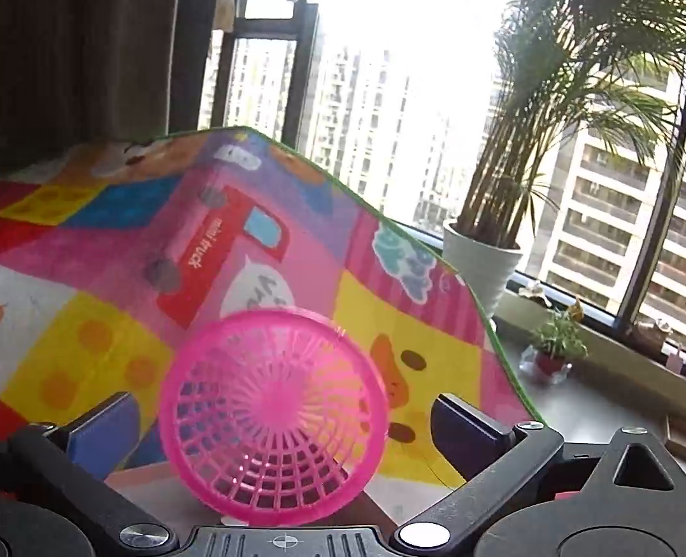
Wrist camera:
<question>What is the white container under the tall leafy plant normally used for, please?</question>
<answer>Holding a growing plant and its soil.</answer>
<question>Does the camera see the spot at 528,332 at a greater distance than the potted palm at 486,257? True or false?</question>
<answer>true</answer>
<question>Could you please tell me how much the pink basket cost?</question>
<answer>Sorry, the photo can't show its price.</answer>
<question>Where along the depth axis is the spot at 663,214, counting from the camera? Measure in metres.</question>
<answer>1.59 meters</answer>
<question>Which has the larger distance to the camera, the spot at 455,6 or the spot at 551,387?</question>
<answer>the spot at 455,6</answer>
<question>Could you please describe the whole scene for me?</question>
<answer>A round pink plastic basket with an open lattice sits between the dark jaws of a gripper, in front of a colourful mat printed with cartoon pictures. Behind the mat, a tall leafy plant in a white pot and a smaller plant stand by large windows. Tall buildings can be seen outside in bright daylight.</answer>
